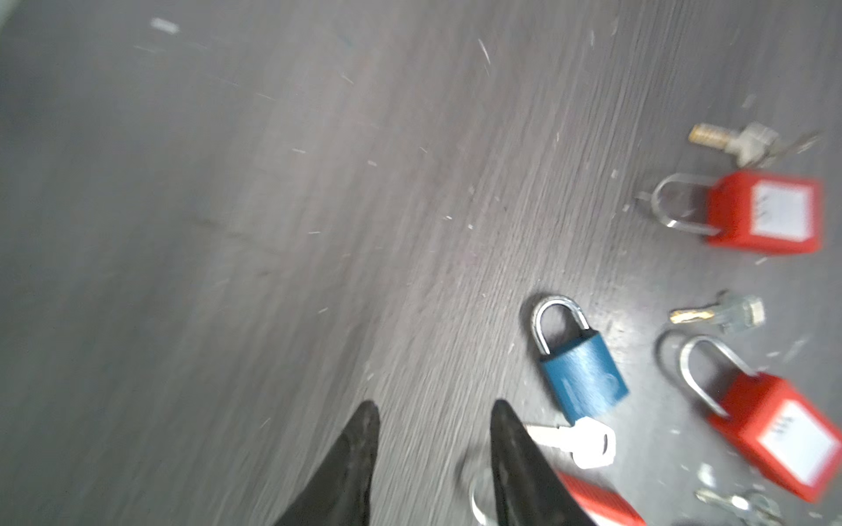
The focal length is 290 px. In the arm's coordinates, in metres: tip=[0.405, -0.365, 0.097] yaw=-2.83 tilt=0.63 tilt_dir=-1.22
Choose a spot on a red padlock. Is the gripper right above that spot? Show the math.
Red padlock: pixel (782, 439)
Where the gripper would land: (433, 366)
Gap right in the picture: about 0.180 m
Gap up in the picture: about -0.033 m
Picture right, in the arm's axes = (cos(yaw), sin(yaw)) = (cos(-2.83), sin(-2.83)) = (-0.952, -0.307)
Picture up, in the arm's axes = (-sin(yaw), cos(yaw)) = (0.307, -0.952)
Move = gap right * picture right + gap up * picture up = 0.180 * (-0.952, -0.307) + (-0.033) * (0.307, -0.952) = (-0.181, -0.024) m
Goal = tip + move = (0.405, -0.365) + (-0.181, -0.024) = (0.224, -0.389) m
Length of the move = sqrt((-0.181)^2 + (-0.024)^2) = 0.183 m
Lined up (within 0.02 m)? 0.183 >= 0.02, so no
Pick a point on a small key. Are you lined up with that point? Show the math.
Small key: pixel (589, 439)
Where the gripper would land: (433, 366)
Gap right in the picture: about 0.089 m
Gap up in the picture: about -0.039 m
Picture right, in the arm's axes = (cos(yaw), sin(yaw)) = (cos(-2.83), sin(-2.83)) = (-0.952, -0.307)
Picture up, in the arm's axes = (-sin(yaw), cos(yaw)) = (0.307, -0.952)
Move = gap right * picture right + gap up * picture up = 0.089 * (-0.952, -0.307) + (-0.039) * (0.307, -0.952) = (-0.097, 0.010) m
Goal = tip + move = (0.405, -0.365) + (-0.097, 0.010) = (0.308, -0.355) m
Length of the move = sqrt((-0.097)^2 + 0.010^2) = 0.098 m
Lined up (within 0.02 m)? 0.098 >= 0.02, so no
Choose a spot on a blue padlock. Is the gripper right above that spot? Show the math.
Blue padlock: pixel (580, 367)
Where the gripper would land: (433, 366)
Gap right in the picture: about 0.080 m
Gap up in the picture: about 0.001 m
Picture right, in the arm's axes = (cos(yaw), sin(yaw)) = (cos(-2.83), sin(-2.83)) = (-0.952, -0.307)
Picture up, in the arm's axes = (-sin(yaw), cos(yaw)) = (0.307, -0.952)
Move = gap right * picture right + gap up * picture up = 0.080 * (-0.952, -0.307) + 0.001 * (0.307, -0.952) = (-0.076, -0.026) m
Goal = tip + move = (0.405, -0.365) + (-0.076, -0.026) = (0.329, -0.391) m
Length of the move = sqrt((-0.076)^2 + (-0.026)^2) = 0.080 m
Lined up (within 0.02 m)? 0.080 >= 0.02, so no
